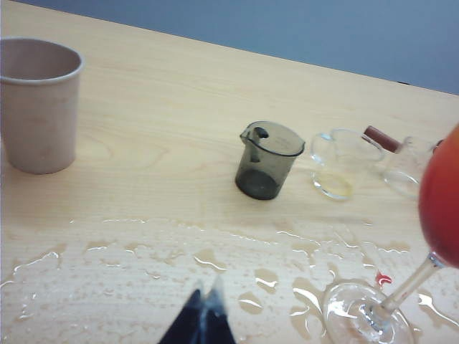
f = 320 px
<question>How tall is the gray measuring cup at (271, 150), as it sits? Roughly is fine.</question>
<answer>Approximately 62 mm</answer>
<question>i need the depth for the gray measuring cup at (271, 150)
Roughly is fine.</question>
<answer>Approximately 347 mm</answer>
